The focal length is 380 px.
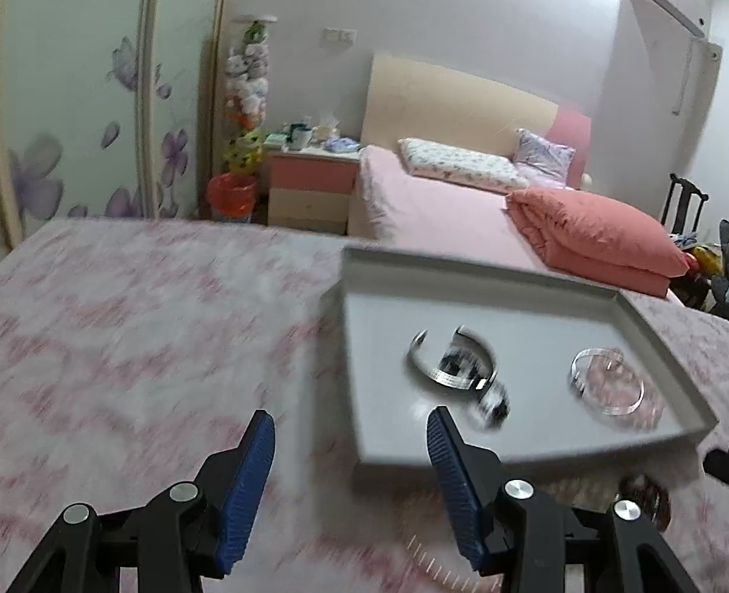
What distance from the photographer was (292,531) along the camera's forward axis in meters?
0.154

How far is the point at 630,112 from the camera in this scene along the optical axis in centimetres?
201.0

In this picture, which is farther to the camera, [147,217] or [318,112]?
[318,112]

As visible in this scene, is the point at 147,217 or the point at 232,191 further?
the point at 232,191

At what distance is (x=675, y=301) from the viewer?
1.280m

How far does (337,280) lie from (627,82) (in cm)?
287.6

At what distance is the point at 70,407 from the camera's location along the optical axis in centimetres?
17.7

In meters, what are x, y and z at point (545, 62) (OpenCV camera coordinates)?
(1.136, -1.479, 1.861)

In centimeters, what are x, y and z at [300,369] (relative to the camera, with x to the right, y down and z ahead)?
(-4.2, 4.8, 24.6)

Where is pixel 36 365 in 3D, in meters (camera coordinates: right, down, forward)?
(-0.233, 0.044, 0.193)

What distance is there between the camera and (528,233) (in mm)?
1406

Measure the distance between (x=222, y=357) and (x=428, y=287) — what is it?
19.1 centimetres

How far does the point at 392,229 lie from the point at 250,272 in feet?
3.070

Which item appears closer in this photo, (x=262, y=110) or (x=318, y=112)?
(x=262, y=110)

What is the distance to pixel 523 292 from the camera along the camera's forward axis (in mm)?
360

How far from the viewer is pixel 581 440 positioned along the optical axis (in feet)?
0.745

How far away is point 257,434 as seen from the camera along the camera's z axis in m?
0.097

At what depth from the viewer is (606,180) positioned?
90.34 inches

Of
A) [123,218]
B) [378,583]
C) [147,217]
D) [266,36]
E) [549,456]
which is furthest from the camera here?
[266,36]

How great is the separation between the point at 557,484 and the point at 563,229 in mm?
1163

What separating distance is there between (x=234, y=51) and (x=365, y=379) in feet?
6.666

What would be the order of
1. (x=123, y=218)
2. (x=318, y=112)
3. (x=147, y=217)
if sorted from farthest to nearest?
(x=318, y=112) > (x=147, y=217) > (x=123, y=218)

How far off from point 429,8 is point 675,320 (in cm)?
209.1
